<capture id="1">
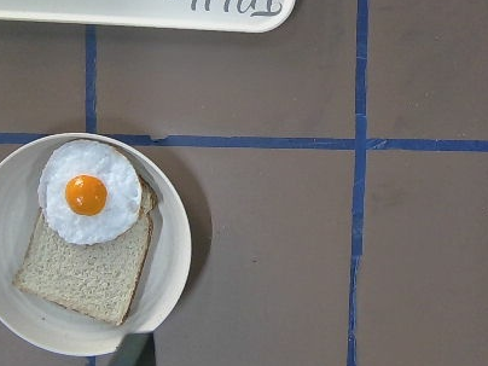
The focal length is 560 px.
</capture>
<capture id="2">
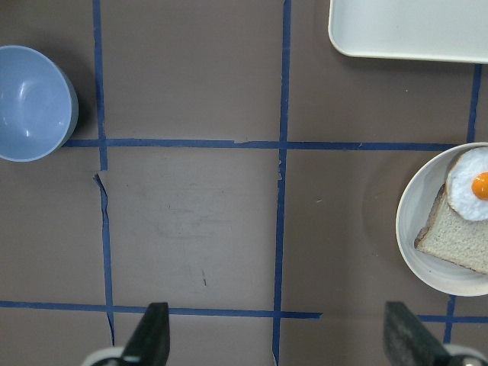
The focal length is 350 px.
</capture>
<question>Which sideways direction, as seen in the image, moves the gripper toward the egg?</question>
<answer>Right</answer>
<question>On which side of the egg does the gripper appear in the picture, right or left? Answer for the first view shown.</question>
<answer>Right</answer>
